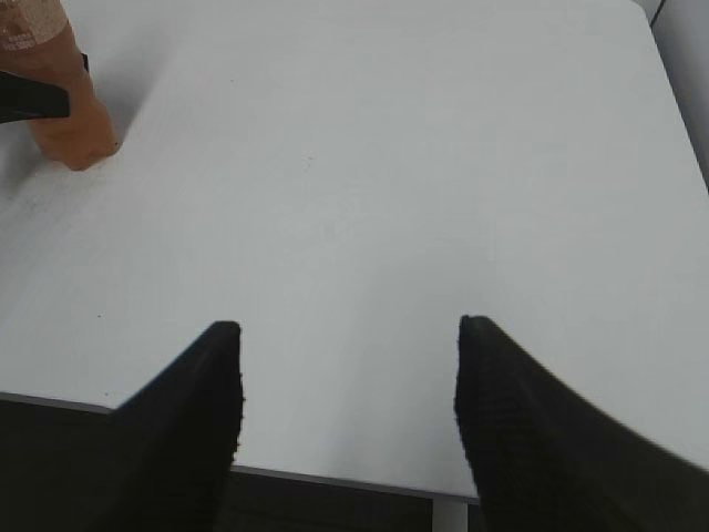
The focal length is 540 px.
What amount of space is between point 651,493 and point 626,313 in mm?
375

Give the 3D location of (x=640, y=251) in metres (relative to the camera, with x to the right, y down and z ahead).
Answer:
(0.223, 0.003, 0.431)

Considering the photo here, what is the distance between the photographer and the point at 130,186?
457 millimetres

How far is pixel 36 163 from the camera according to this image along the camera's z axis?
469 mm

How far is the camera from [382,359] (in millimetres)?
371

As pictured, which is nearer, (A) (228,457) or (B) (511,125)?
(A) (228,457)

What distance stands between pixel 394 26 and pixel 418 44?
4.2 centimetres

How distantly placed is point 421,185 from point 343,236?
0.283 feet

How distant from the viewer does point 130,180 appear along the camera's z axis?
0.461 meters

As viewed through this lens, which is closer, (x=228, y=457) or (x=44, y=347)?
(x=228, y=457)

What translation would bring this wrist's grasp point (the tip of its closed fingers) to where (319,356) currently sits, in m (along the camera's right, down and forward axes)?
(-0.025, 0.049, 0.251)

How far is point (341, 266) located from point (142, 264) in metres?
0.150

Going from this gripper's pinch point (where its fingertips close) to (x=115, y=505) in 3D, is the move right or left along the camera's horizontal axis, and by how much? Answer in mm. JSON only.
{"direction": "left", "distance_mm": 25}

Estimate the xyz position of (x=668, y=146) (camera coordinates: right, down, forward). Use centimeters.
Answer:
(28.5, -9.2, 50.1)

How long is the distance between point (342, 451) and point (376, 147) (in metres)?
0.267

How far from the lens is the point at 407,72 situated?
0.556 m

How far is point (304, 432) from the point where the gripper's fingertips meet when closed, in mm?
241

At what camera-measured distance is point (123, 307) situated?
390 mm

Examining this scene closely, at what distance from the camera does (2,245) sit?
1.373ft

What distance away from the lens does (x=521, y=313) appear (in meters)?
0.395

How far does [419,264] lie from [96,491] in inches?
14.33

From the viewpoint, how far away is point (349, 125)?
1.667 feet

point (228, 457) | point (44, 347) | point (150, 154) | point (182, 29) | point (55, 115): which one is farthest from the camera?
point (182, 29)

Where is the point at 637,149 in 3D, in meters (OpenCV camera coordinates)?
(0.255, -0.089, 0.499)

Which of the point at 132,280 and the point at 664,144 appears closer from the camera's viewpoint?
the point at 132,280

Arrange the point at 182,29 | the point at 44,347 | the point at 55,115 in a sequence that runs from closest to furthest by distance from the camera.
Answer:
1. the point at 44,347
2. the point at 55,115
3. the point at 182,29

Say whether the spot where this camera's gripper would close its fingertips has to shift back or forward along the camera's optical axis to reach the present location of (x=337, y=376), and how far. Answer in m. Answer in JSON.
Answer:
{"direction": "forward", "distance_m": 0.243}
